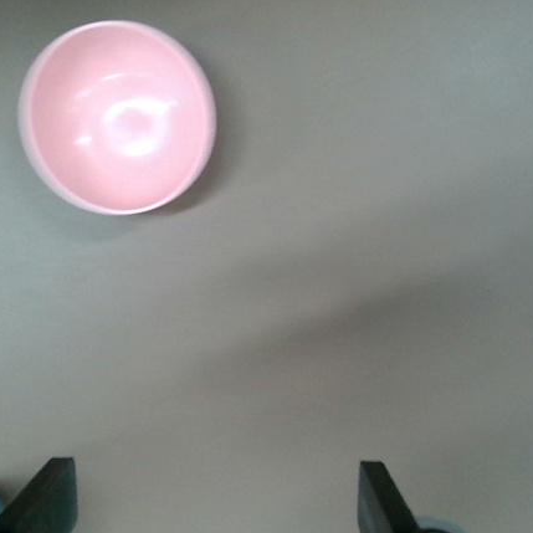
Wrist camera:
left or right of the jaws: the bowl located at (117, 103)
left
How far is the bowl beyond where the jaws currently end, along the gripper axis?
~24.4 cm
